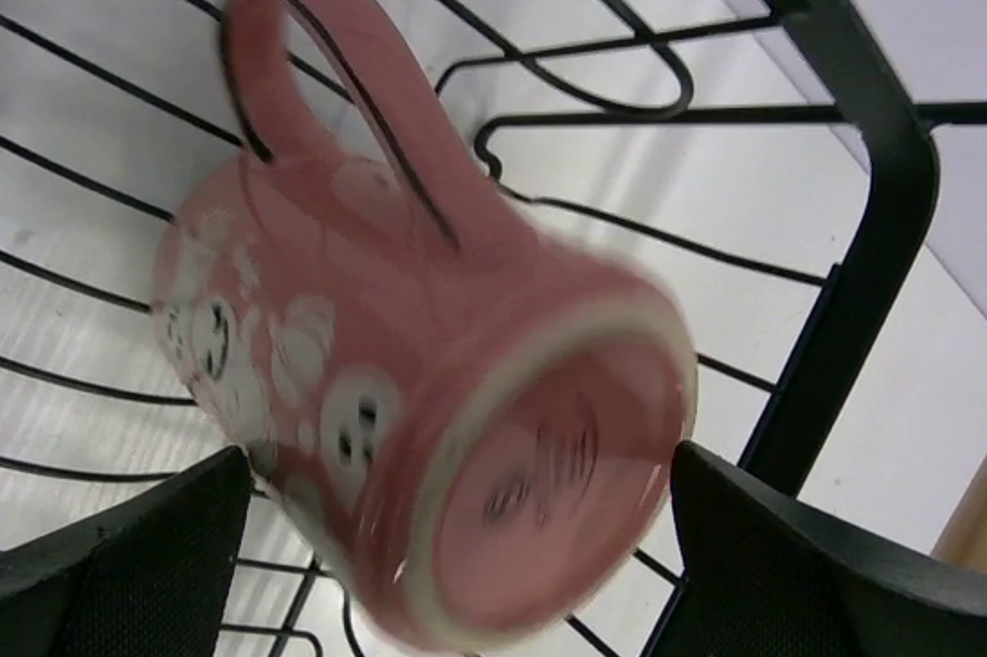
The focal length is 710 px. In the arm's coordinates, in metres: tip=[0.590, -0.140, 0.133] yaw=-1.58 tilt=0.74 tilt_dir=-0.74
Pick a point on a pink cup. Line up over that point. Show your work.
Pink cup: pixel (461, 391)
Going straight down, the gripper lands at: (454, 455)
Error right in the picture: about -0.019 m
Error up in the picture: about 0.031 m
Picture right, in the arm's axes = (cos(yaw), sin(yaw)) = (cos(-1.58), sin(-1.58)) = (-0.009, -1.000)
Picture up, in the arm's axes = (-sin(yaw), cos(yaw)) = (1.000, -0.009)
Move = error right * picture right + error up * picture up = -0.019 * (-0.009, -1.000) + 0.031 * (1.000, -0.009) = (0.031, 0.019) m
Target = tip + move = (0.590, -0.140) + (0.031, 0.019) = (0.621, -0.121) m
Distance to move = sqrt(0.031^2 + 0.019^2) = 0.036 m
Already lined up (within 0.02 m)? 0.036 >= 0.02, so no
